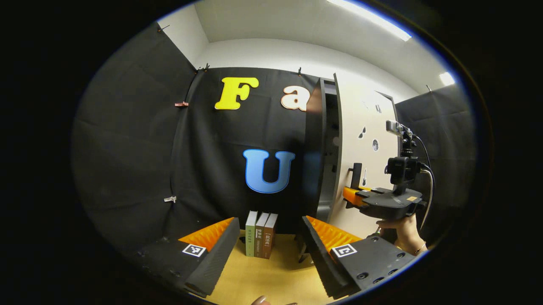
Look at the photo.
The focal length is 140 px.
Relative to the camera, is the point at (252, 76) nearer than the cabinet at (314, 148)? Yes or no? no
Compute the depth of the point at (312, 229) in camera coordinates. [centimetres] Estimated at 10.9 centimetres.
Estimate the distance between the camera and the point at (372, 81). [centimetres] Close to 99.5 centimetres.
